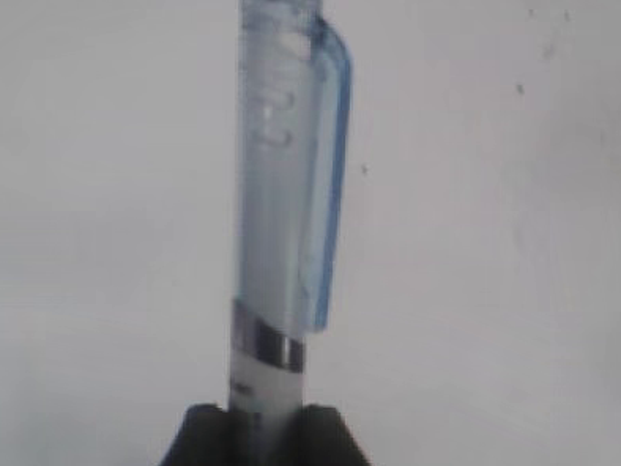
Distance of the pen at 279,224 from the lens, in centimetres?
approximately 10.6 cm

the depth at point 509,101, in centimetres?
approximately 27.8 cm

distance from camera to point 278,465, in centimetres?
approximately 11.1 cm

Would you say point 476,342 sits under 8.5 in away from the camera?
no

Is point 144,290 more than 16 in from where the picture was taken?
no

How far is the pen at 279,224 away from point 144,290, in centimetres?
approximately 14.6 cm

